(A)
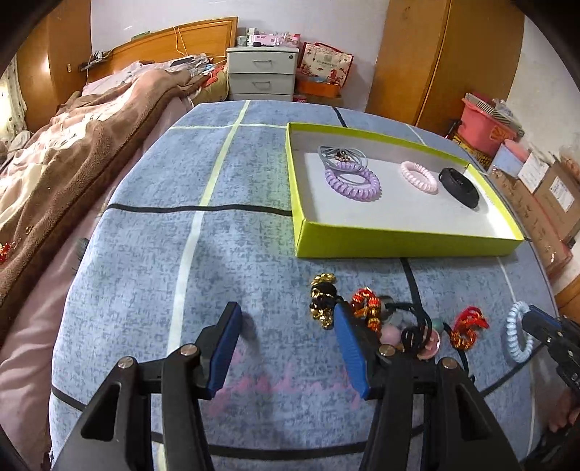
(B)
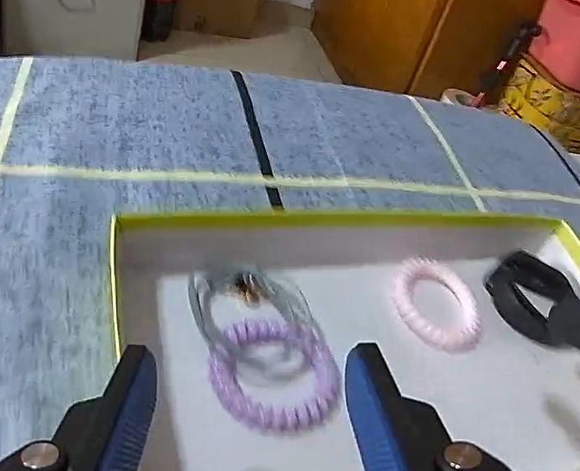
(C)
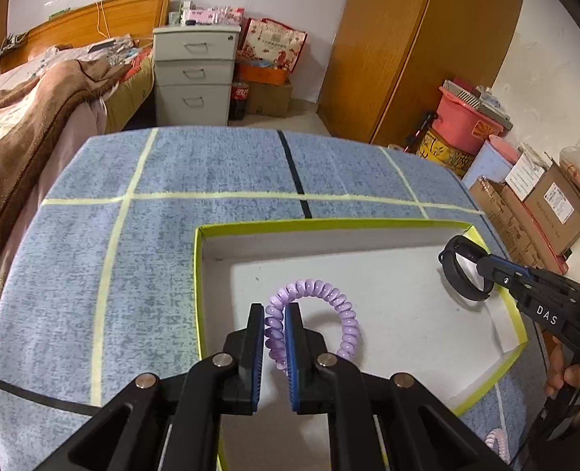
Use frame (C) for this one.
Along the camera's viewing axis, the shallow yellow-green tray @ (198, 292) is 11.7 cm out.
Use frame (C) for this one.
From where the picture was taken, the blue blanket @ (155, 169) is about 20.9 cm away.
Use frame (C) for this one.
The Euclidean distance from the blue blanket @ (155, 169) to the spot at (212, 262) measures 12.3 cm.
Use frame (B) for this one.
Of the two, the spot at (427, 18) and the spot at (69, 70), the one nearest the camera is the spot at (69, 70).
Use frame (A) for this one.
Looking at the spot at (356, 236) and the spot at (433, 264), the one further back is the spot at (433, 264).
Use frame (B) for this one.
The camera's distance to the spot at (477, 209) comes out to 33.8 cm.
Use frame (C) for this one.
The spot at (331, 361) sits 7.2 cm from the camera.
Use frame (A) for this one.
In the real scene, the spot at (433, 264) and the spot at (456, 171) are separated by 17.9 cm, point to point.
